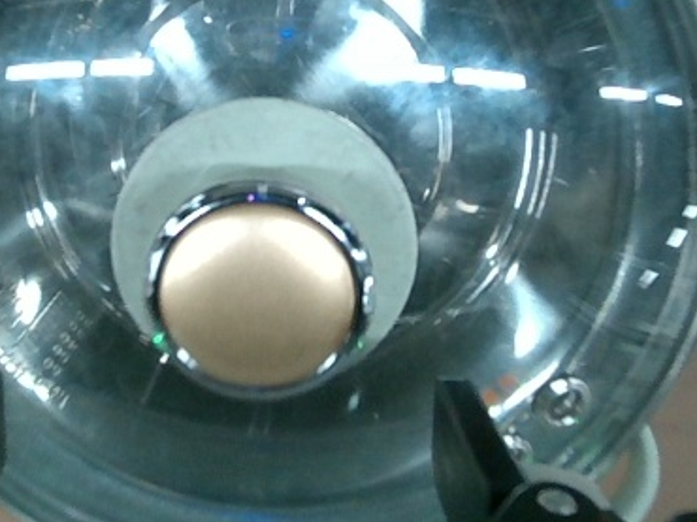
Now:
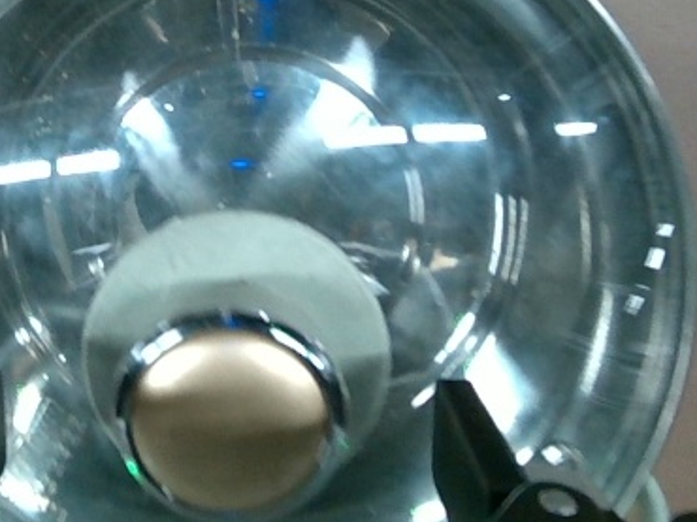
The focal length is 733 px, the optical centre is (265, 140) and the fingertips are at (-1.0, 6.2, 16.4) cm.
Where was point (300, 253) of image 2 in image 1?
[342, 149]
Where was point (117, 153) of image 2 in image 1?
[152, 60]
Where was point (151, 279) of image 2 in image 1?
[190, 157]
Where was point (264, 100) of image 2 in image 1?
[306, 23]
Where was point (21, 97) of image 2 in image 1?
out of view
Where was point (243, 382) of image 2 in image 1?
[274, 257]
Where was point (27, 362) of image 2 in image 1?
[43, 256]
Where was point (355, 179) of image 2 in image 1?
[386, 114]
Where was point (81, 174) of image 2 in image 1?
[114, 77]
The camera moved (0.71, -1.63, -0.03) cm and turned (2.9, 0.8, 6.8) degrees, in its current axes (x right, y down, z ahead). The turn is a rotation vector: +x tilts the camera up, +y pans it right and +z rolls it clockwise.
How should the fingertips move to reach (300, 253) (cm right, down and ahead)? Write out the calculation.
Same point in image 1: (342, 149)
Lens distortion: small
With the camera's turn undone = (342, 149) rotated by (-2.9, -0.8, -6.8) degrees = (335, 177)
Disparity in y = 177 − 253 = -76 px
Pixels from centre = 177 − 140 = 37 px
Depth = (focal length × move down − pixels from centre × move ahead) ÷ disparity = (733 × (-1.63) − 37 × (-0.03)) ÷ (-76) = (-1194.79 − (-1.11)) ÷ (-76) = -1193.68 ÷ (-76) = 15.7 cm
Right of the camera = (x − centre x) × depth ÷ focal length = (300 − 265) × 15.7 ÷ 733 = 0.7 cm
Down from the camera = (y − centre y) × depth ÷ focal length = (253 − 140) × 15.7 ÷ 733 = 2.4 cm
Offset = (right, down, depth) − fingertips = (0.7, 2.4, 15.7) − (-1.0, 6.2, 16.4) = (1.7, -3.8, -0.7) cm
Between the fingers? no
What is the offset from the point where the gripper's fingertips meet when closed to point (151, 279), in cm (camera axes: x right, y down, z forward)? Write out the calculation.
Same point in image 1: (190, 157)
Lens distortion: small
With the camera's turn undone = (190, 157) rotated by (-2.9, -0.8, -6.8) degrees = (184, 204)
Disparity in y = 204 − 279 = -75 px
Pixels from centre = 204 − 140 = 64 px
Depth = (focal length × move down − pixels from centre × move ahead) ÷ disparity = (733 × (-1.63) − 64 × (-0.03)) ÷ (-75) = (-1194.79 − (-1.92)) ÷ (-75) = -1192.87 ÷ (-75) = 15.9 cm
Right of the camera = (x − centre x) × depth ÷ focal length = (151 − 265) × 15.9 ÷ 733 = -2.5 cm
Down from the camera = (y − centre y) × depth ÷ focal length = (279 − 140) × 15.9 ÷ 733 = 3.0 cm
Offset = (right, down, depth) − fingertips = (-2.5, 3.0, 15.9) − (-1.0, 6.2, 16.4) = (-1.5, -3.2, -0.5) cm
Between the fingers? no
